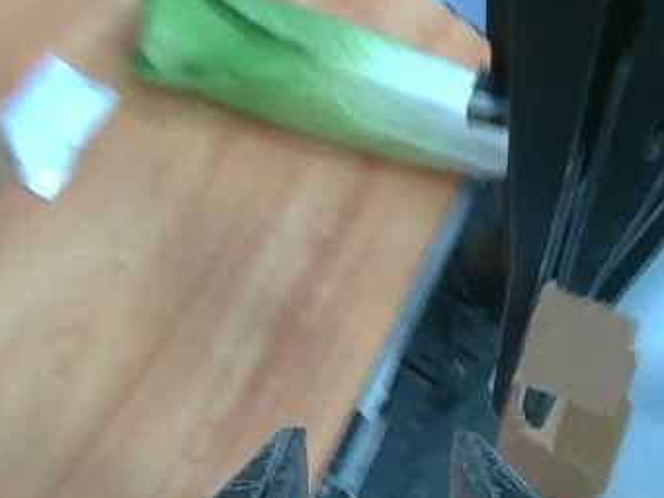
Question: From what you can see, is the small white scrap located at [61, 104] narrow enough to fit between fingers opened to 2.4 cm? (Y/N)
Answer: N.

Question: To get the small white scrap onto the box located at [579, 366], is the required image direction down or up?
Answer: Down.

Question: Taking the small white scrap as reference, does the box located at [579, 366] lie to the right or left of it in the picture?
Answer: Right.

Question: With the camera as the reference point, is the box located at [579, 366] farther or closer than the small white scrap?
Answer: Closer.

